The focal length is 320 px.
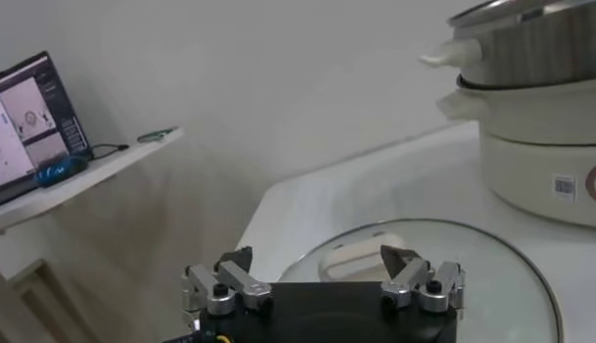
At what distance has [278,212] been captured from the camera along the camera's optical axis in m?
0.619

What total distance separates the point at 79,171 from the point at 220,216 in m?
0.389

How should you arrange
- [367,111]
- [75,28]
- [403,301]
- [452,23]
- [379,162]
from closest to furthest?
1. [403,301]
2. [452,23]
3. [379,162]
4. [367,111]
5. [75,28]

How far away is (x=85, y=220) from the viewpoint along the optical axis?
3.152 feet

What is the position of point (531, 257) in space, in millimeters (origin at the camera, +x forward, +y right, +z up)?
(289, 212, -78)

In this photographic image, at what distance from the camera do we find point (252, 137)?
0.774m

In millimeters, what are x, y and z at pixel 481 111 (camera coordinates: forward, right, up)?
(329, 188, 61)

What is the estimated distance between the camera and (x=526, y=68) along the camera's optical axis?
0.893ft

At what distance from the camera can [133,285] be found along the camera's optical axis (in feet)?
3.344

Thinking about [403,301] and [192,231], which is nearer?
[403,301]

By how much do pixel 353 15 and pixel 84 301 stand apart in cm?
121.7

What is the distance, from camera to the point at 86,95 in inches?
32.06

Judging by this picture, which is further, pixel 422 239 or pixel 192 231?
pixel 192 231

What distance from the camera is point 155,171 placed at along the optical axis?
0.856 meters

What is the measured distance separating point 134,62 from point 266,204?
0.463 meters

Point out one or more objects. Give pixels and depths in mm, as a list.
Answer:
- laptop [27,116]: 768 mm

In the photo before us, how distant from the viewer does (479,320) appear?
0.255 metres

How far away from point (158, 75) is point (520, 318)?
0.796 m
